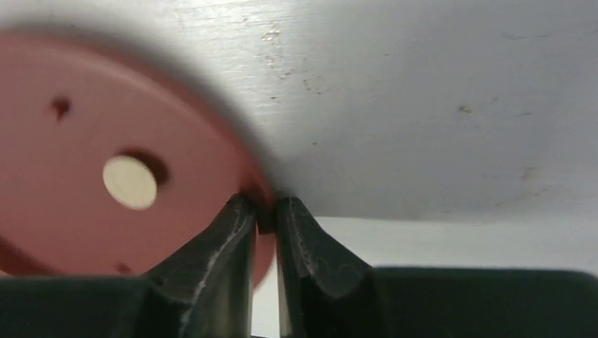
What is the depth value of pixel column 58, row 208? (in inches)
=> 6.4
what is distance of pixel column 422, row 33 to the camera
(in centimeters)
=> 9.7
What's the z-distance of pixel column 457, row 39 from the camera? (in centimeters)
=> 9.7
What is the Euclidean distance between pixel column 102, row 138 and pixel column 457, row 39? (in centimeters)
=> 11.2
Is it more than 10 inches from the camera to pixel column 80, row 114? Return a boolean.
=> false
